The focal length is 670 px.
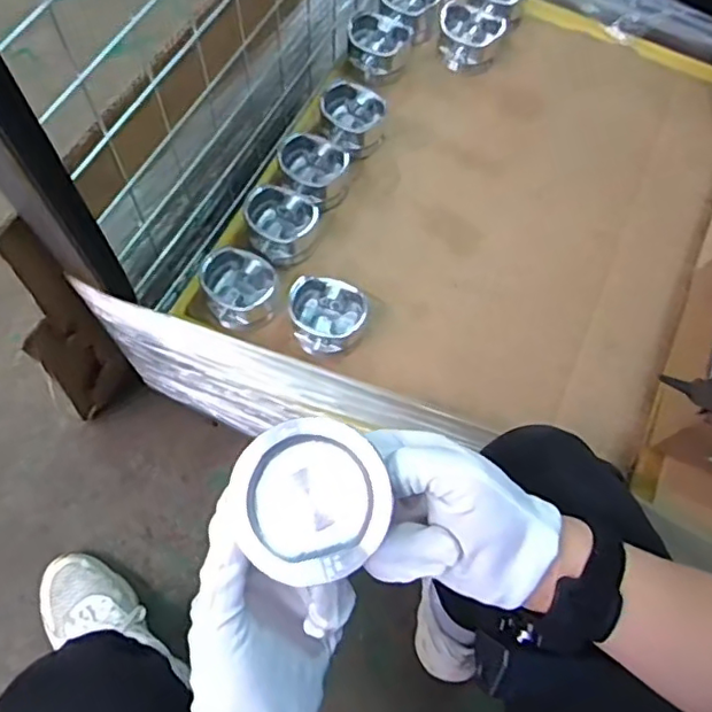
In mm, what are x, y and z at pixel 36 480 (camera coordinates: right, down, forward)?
(-416, 162, 871)

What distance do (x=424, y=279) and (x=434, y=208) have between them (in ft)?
0.289

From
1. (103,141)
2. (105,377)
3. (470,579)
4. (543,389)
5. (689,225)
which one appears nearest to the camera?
(470,579)

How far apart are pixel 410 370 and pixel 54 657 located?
1.311 feet

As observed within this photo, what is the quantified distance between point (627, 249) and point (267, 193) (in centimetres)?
39.5

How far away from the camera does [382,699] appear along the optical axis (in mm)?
792

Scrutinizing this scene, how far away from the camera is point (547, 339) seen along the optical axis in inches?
27.14

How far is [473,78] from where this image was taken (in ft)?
2.806

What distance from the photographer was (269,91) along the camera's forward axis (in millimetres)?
709

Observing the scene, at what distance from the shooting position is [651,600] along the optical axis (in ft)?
1.174

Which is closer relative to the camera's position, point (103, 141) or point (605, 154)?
point (103, 141)

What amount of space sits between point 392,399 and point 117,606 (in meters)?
0.458

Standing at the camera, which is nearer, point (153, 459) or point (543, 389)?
point (543, 389)

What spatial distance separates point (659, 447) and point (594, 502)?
8.68 inches

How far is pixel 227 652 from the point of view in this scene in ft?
1.033

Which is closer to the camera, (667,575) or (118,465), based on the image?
(667,575)

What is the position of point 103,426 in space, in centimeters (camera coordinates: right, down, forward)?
(-34.1, 9.6, 90.6)

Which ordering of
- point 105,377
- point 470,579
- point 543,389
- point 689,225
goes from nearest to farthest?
point 470,579
point 543,389
point 689,225
point 105,377

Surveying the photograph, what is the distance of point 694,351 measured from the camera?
65.8 cm

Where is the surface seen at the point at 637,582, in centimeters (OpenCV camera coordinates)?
(15.2, 12.2, 36.0)

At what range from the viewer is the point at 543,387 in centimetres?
67.0

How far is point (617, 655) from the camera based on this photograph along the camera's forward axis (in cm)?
37.1

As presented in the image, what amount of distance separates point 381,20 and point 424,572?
0.690 m
